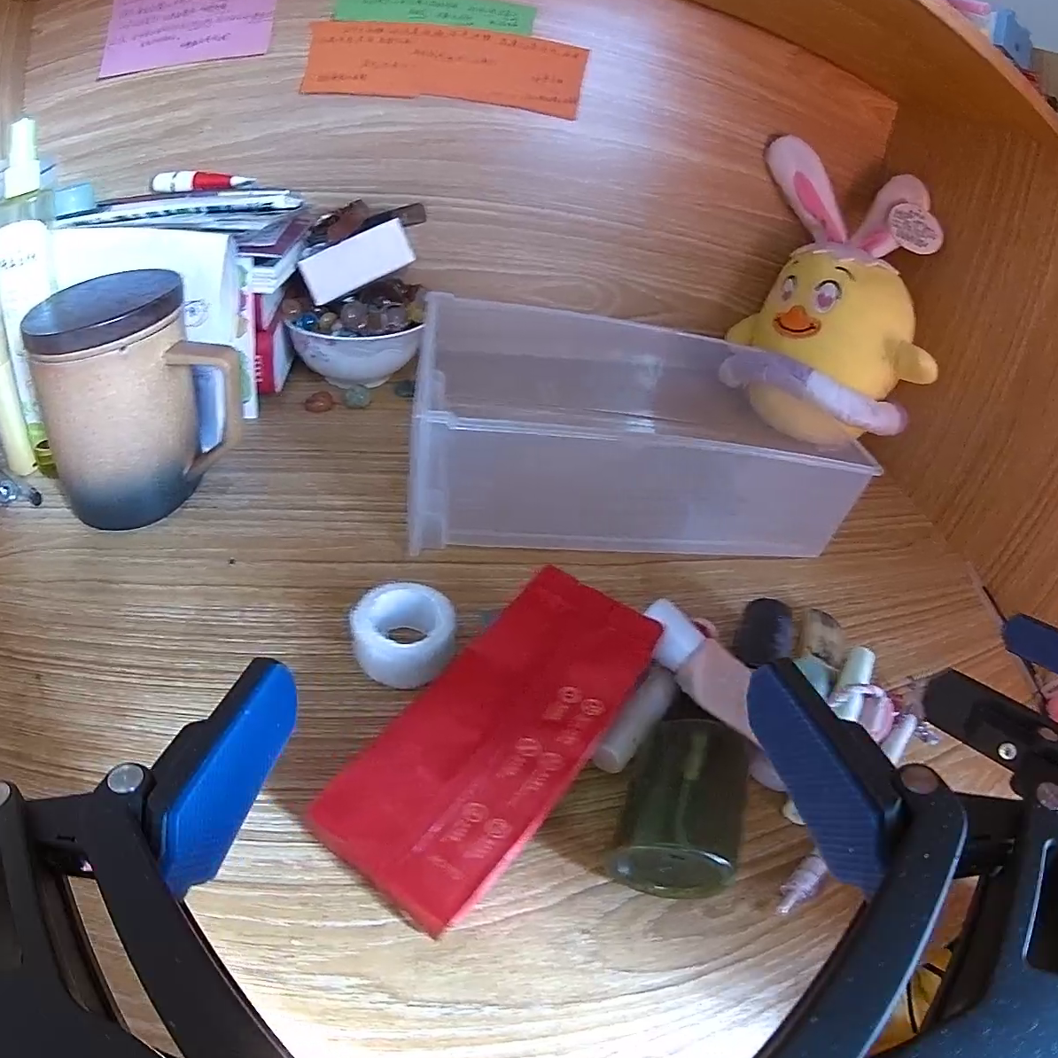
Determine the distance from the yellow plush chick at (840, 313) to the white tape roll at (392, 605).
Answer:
That's roughly 15 in.
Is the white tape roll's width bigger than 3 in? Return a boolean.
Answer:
False
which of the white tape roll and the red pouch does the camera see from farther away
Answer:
The white tape roll is the farther one.
